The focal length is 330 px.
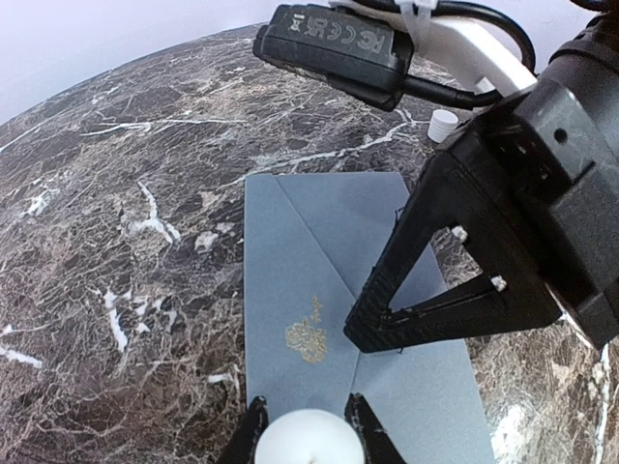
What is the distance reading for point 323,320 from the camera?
160mm

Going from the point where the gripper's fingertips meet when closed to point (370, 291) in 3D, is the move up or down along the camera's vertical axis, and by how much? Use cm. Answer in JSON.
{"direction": "up", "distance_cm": 3.3}

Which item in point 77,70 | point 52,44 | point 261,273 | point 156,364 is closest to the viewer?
point 156,364

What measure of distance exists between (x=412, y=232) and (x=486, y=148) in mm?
34

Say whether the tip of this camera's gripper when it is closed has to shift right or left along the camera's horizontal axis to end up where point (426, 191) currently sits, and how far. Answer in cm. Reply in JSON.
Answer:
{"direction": "right", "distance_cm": 3.3}

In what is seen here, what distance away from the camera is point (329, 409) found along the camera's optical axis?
0.13m

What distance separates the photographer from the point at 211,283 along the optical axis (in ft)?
0.57

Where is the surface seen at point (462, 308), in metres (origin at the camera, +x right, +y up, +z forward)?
(0.055, -0.026, 0.102)

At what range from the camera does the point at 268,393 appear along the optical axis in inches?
5.35

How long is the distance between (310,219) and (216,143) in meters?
0.11

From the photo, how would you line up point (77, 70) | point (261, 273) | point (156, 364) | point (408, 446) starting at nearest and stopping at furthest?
point (408, 446) < point (156, 364) < point (261, 273) < point (77, 70)

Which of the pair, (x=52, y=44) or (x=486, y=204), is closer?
(x=486, y=204)

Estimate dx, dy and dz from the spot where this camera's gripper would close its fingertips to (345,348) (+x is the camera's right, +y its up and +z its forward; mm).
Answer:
(19, 0, 58)

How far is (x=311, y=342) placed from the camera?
0.15m

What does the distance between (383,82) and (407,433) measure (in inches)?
5.47

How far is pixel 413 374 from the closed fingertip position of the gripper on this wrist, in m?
0.07

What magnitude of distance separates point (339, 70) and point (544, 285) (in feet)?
0.29

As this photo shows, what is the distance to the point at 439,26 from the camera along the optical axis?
76 mm

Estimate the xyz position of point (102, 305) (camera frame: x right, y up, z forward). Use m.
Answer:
(-0.111, -0.040, 0.160)

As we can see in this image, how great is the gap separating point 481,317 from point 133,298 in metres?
0.17

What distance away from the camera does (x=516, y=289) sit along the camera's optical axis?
3.34 inches

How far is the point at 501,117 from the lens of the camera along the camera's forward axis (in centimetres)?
7.4

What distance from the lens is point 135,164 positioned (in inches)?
9.34

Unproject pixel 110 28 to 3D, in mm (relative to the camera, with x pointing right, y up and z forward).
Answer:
(-278, 299, 365)

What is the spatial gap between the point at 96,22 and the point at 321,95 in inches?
13.93

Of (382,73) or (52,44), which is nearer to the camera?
(382,73)
